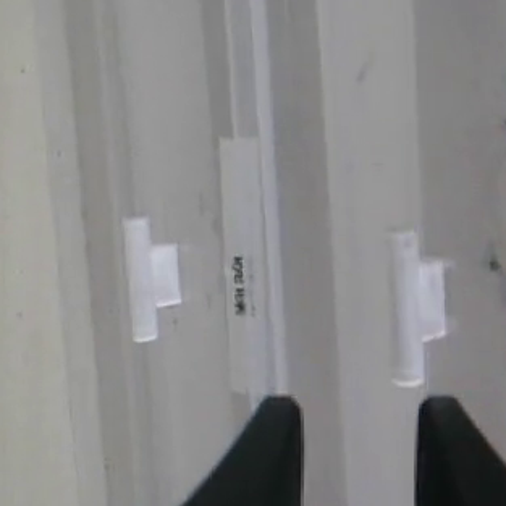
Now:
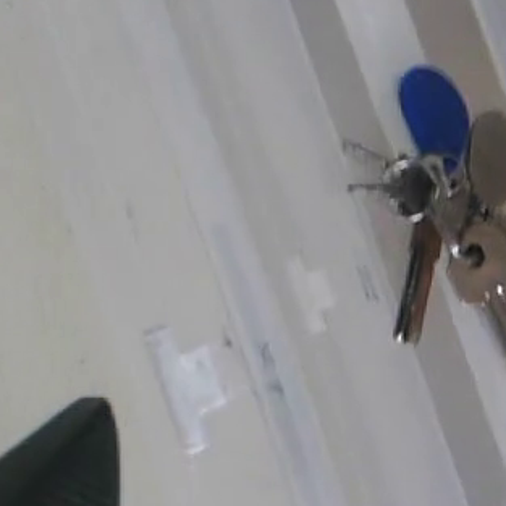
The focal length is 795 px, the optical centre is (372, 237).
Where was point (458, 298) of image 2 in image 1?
moved
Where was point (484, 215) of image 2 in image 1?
moved
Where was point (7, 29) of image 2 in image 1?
out of view
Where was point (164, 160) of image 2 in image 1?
out of view
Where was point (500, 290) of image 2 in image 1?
moved
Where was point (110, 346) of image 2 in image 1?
out of view
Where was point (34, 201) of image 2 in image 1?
out of view
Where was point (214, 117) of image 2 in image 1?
out of view
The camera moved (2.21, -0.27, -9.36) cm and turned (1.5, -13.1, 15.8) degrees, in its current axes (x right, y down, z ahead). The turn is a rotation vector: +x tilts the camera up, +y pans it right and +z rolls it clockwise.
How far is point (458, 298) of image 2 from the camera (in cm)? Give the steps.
Same point in image 1: it moved, so can't triangulate
Depth by eye ≈ 26.2 cm
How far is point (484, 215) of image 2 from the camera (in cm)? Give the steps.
Same point in image 1: it moved, so can't triangulate
Depth by eye ≈ 25.6 cm
